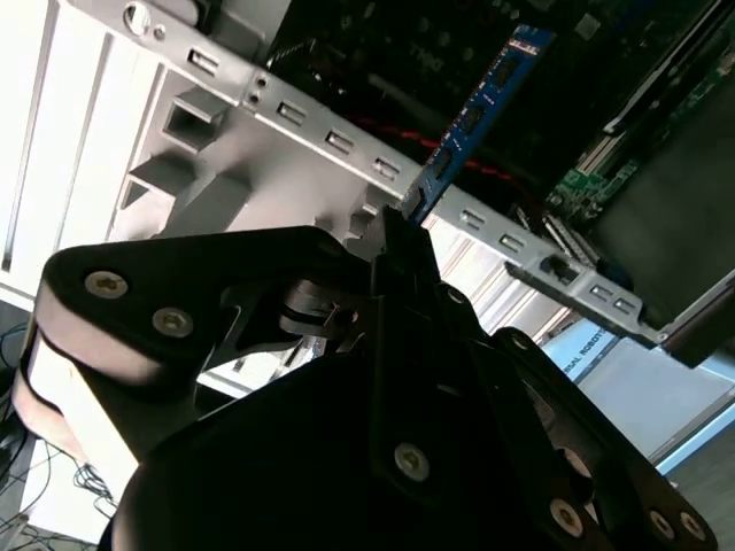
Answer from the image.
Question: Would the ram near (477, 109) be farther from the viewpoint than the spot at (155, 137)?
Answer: no

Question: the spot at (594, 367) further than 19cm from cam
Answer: yes

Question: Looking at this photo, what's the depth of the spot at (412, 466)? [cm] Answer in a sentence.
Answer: The distance between the lens and the spot at (412, 466) is 6.6cm.

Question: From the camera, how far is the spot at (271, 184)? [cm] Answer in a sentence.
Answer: From the lens, the spot at (271, 184) is about 36.7cm away.

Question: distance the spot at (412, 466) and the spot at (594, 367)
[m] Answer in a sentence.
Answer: As the crow flies, the spot at (412, 466) to the spot at (594, 367) is 0.412m.

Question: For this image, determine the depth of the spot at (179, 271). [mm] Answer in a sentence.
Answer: The z-distance from the camera to the spot at (179, 271) is 87mm.

